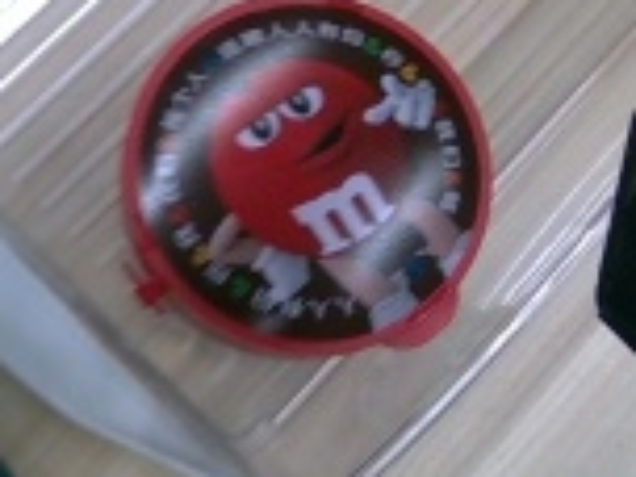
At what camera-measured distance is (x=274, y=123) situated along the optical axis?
0.158 metres

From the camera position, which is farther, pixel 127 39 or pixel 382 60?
pixel 127 39

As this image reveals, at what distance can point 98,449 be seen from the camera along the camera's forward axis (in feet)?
0.727

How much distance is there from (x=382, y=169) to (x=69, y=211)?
3.94 inches

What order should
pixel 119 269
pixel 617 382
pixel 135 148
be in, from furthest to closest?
1. pixel 617 382
2. pixel 119 269
3. pixel 135 148

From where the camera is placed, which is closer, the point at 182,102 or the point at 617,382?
the point at 182,102

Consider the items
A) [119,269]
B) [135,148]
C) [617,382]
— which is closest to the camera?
[135,148]

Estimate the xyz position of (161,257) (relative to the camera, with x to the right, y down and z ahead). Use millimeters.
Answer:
(-26, 3, 151)

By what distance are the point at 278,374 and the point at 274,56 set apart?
0.097 metres

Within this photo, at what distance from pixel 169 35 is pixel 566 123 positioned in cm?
11.0

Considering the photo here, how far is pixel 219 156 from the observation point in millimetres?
155

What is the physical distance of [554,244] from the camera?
253 millimetres

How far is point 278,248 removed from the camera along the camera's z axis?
0.154 metres

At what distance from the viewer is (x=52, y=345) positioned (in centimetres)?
22.0

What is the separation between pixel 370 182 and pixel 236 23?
1.46 inches

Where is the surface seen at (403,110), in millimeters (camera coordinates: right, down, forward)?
(15, -23, 164)

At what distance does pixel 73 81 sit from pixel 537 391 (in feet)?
0.468

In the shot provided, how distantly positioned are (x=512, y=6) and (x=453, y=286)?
12.7 cm

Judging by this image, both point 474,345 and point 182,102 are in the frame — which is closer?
point 182,102

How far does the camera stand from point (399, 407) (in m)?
0.238

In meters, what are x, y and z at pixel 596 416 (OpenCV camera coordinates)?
(0.068, 0.044, 0.248)

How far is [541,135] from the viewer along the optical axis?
0.256 m

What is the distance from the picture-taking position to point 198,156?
15.5 cm
